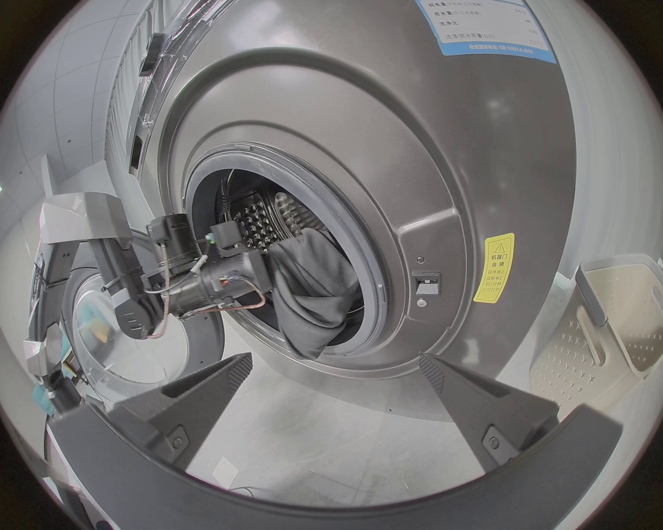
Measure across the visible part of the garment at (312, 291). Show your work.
Physical size ~ 13.6 cm
Edges: (285, 239), (335, 336)
Size in pixels = sqrt((335 - 285)**2 + (336 - 239)**2) = 109 px
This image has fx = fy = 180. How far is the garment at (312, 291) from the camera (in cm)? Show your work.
Distance from the camera = focal length * physical size / size in pixels = 180 * 13.6 / 109 = 22.5 cm
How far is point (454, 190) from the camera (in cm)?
8.1
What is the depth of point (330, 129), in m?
0.093
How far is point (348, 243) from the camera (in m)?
0.132
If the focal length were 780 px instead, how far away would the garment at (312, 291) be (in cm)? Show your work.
Distance from the camera = focal length * physical size / size in pixels = 780 * 13.6 / 109 = 97.3 cm
